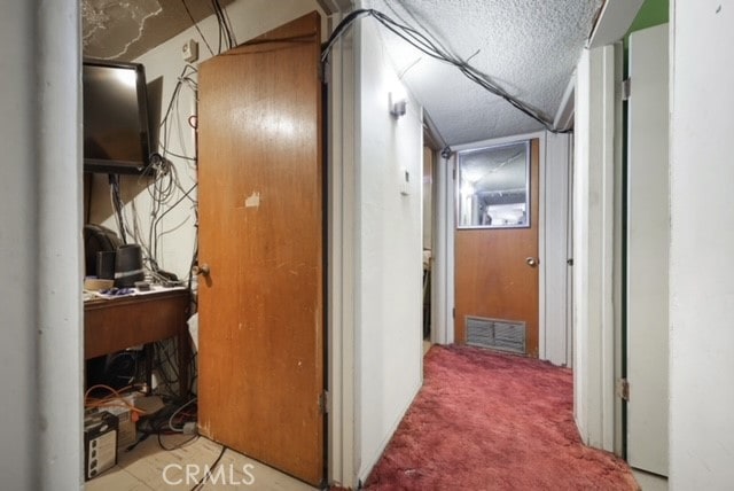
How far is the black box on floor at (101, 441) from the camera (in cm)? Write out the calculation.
Endpoints: (98, 411), (98, 476)
Physical size ≈ 29.7 cm
Size in the image = 476 − 411 = 65 px
Focal length ≈ 300 px
Distance from the camera = focal length × physical size ÷ size in the image = 300 × 29.7 ÷ 65 = 137.1 cm
